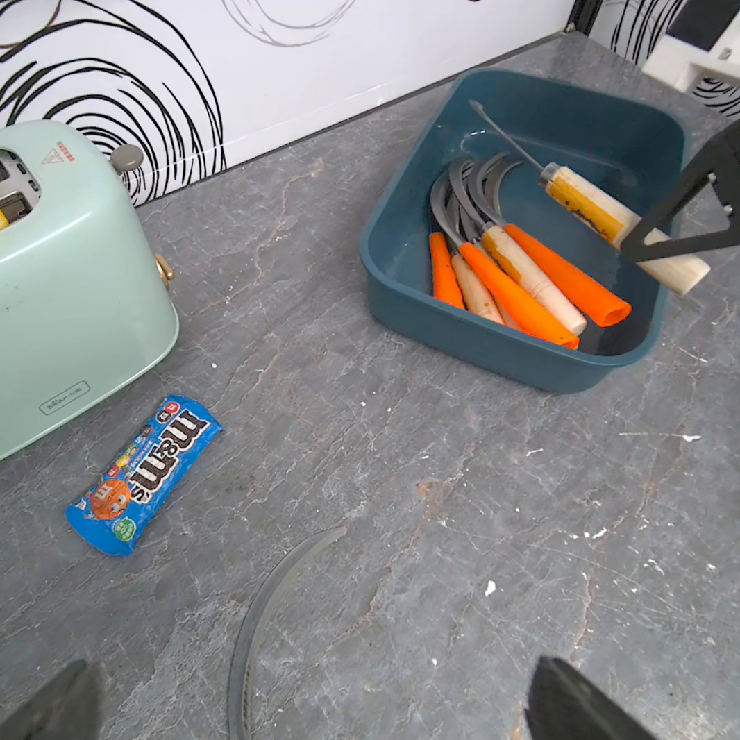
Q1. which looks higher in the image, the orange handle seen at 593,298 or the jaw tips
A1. the orange handle seen at 593,298

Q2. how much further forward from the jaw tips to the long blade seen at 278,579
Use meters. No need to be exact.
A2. 0.19m

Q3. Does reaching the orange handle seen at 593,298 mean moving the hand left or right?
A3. right

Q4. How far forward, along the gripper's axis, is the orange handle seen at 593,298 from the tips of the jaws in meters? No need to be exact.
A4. 0.33m

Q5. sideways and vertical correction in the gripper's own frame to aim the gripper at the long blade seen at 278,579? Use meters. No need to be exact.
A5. left 0.03m, down 0.17m

